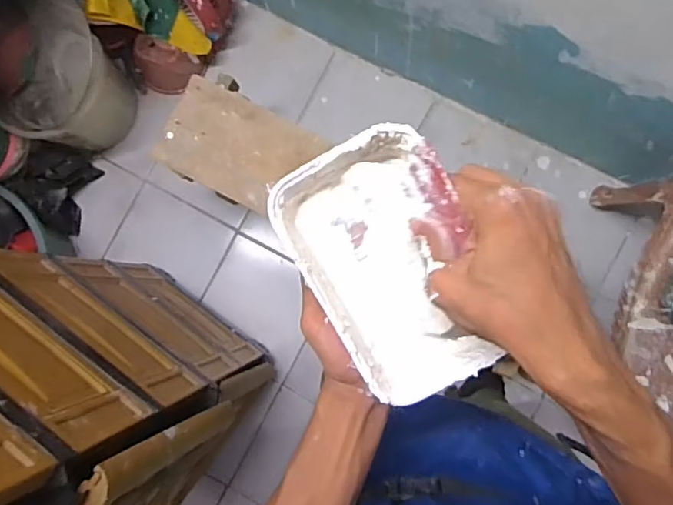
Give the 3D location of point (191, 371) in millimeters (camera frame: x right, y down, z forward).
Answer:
(-241, 198, 930)

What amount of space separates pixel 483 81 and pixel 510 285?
1.10m

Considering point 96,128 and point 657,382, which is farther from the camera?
point 96,128

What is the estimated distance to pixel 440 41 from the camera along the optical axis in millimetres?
1228

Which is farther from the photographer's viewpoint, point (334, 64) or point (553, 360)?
point (334, 64)

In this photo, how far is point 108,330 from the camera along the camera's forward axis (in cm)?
85.8

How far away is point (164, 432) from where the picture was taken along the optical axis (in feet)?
2.27

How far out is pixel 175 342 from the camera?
1.07 meters

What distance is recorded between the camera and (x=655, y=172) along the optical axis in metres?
1.20

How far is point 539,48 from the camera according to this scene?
103.2cm

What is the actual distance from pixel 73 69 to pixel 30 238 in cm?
40.6

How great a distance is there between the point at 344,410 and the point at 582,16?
0.80 metres

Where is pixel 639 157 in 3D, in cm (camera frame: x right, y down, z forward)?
(65.4, -20.5, 120.3)

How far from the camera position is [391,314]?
16.33 inches

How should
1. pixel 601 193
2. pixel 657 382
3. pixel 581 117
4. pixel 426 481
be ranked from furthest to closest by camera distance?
pixel 601 193
pixel 581 117
pixel 657 382
pixel 426 481

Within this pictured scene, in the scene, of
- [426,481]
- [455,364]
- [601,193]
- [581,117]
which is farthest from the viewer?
[601,193]

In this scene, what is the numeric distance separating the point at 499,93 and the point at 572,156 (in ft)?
0.83

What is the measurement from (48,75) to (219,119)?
0.45m

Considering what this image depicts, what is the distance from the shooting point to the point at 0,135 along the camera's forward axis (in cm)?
128.6

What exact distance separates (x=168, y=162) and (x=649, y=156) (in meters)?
0.98

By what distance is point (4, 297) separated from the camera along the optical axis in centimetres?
73.8

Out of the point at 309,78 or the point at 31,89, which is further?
the point at 309,78

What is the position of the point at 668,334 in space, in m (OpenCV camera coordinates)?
(0.585, 0.144, 0.984)
